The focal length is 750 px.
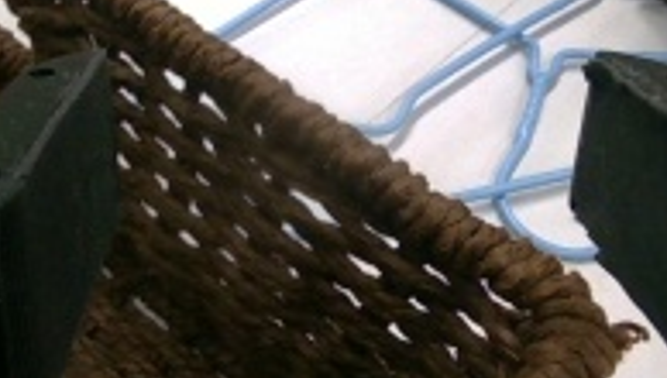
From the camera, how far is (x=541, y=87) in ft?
1.018

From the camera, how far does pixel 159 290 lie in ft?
0.728

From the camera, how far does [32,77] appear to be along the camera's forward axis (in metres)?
0.100

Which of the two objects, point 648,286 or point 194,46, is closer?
point 648,286

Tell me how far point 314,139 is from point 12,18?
21.9 cm

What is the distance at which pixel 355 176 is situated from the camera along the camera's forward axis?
0.128 metres

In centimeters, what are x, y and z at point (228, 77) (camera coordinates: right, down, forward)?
(-2.0, -2.1, 13.9)

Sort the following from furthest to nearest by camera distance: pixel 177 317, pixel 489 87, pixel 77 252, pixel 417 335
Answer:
pixel 489 87, pixel 177 317, pixel 417 335, pixel 77 252

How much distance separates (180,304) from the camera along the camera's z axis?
215 millimetres

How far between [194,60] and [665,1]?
0.280 metres

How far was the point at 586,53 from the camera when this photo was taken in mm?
326

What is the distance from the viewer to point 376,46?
31.5cm

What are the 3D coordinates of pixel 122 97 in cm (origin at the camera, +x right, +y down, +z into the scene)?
(-4.9, -2.1, 17.2)

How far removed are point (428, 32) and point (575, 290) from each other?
0.229 meters

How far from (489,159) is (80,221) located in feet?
0.688

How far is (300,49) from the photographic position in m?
0.309

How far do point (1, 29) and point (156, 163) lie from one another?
79 millimetres

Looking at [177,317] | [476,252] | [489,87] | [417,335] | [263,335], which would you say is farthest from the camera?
[489,87]

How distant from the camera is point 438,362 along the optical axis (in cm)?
14.0

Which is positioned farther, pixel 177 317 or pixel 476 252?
pixel 177 317

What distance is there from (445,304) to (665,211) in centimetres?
4.6

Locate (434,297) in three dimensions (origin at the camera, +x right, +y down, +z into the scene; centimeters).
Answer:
(1.8, 1.9, 13.2)

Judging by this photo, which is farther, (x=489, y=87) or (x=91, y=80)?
(x=489, y=87)
